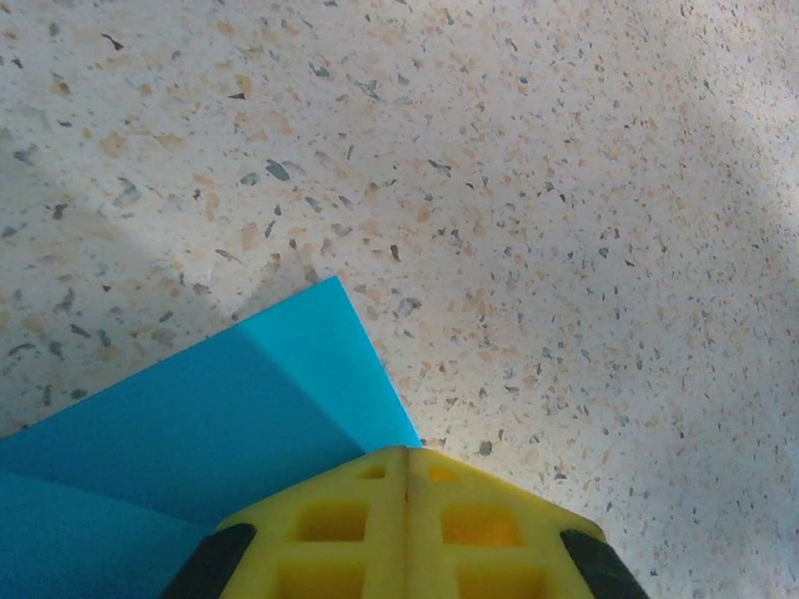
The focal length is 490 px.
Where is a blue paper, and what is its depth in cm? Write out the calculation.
Pixel: (281, 398)
Opposite edges: (139, 374), (212, 524)
Span in pixels = √((212 - 139)² + (524 - 374)²) = 167 px
Actual span ≈ 2.7 cm
Distance from the camera = focal length × actual span / span in pixels = 490 × 2.7 / 167 = 7.9 cm
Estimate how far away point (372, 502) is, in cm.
7.1
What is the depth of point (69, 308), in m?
0.074
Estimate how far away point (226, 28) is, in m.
0.095
